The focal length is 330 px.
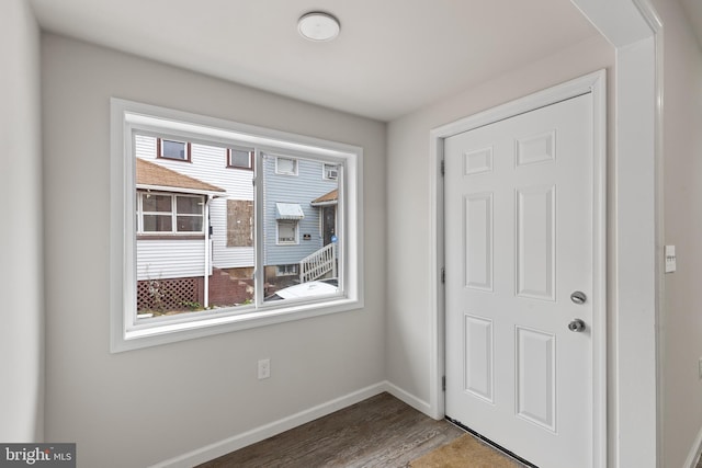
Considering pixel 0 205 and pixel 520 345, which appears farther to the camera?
pixel 520 345

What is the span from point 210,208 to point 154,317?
75cm

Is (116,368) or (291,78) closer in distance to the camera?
(116,368)

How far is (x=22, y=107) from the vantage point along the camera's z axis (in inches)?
51.1

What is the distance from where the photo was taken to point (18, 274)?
48.6 inches

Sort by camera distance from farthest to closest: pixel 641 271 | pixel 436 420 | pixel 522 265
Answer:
pixel 436 420 → pixel 522 265 → pixel 641 271

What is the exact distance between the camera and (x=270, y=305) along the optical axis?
8.07 ft

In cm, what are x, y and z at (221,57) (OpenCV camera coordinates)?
(-73, -99, 186)

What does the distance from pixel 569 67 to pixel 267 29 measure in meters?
1.58

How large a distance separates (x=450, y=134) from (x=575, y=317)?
141 cm

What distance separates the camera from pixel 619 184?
4.59 feet

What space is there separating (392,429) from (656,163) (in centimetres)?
219

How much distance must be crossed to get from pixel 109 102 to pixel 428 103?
6.68ft

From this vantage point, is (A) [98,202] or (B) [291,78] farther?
(B) [291,78]

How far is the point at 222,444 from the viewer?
2.10 m

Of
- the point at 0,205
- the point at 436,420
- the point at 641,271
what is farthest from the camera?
the point at 436,420

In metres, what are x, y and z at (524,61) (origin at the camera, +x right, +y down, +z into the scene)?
(1.00, -0.99, 1.92)

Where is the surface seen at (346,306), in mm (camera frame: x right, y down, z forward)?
(-40, 587, 2709)

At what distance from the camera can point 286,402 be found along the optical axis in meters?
2.39

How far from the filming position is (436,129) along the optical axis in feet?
8.10

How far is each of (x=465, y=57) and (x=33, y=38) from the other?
6.87 ft

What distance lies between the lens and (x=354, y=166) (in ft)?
9.20

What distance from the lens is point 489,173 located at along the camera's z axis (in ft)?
7.16
